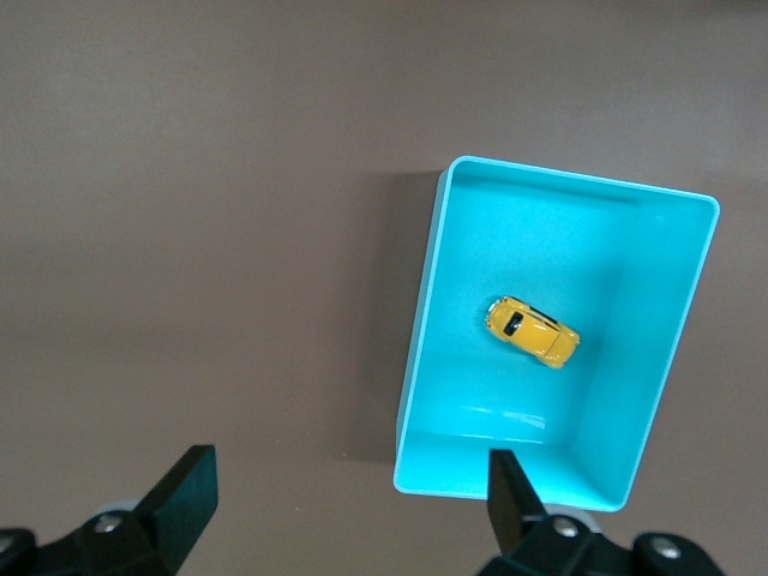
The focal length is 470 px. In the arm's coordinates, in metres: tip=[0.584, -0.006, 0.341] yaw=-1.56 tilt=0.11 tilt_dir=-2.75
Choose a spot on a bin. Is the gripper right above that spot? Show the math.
Bin: pixel (625, 395)
Where the gripper would land: (360, 276)
Offset right in the image ≈ 0.267 m
Offset up in the image ≈ -0.116 m
Image right, in the arm's axes = (cos(yaw), sin(yaw)) = (cos(-1.56), sin(-1.56)) = (0.011, -1.000)
Image up, in the arm's axes = (-sin(yaw), cos(yaw)) = (1.000, 0.011)
Move = offset right * image right + offset up * image up = 0.267 * (0.011, -1.000) + (-0.116) * (1.000, 0.011) = (-0.113, -0.268) m
Target = tip + move = (0.584, -0.006) + (-0.113, -0.268) = (0.471, -0.274) m
Distance to move = sqrt((-0.113)^2 + (-0.268)^2) = 0.291 m
Lined up (within 0.02 m)? 0.291 >= 0.02, so no
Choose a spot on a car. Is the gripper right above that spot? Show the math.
Car: pixel (532, 330)
Where the gripper would land: (360, 276)
Offset right in the image ≈ 0.177 m
Offset up in the image ≈ -0.055 m
Image right, in the arm's axes = (cos(yaw), sin(yaw)) = (cos(-1.56), sin(-1.56)) = (0.011, -1.000)
Image up, in the arm's axes = (-sin(yaw), cos(yaw)) = (1.000, 0.011)
Move = offset right * image right + offset up * image up = 0.177 * (0.011, -1.000) + (-0.055) * (1.000, 0.011) = (-0.053, -0.178) m
Target = tip + move = (0.584, -0.006) + (-0.053, -0.178) = (0.531, -0.184) m
Distance to move = sqrt((-0.053)^2 + (-0.178)^2) = 0.186 m
Lined up (within 0.02 m)? 0.186 >= 0.02, so no
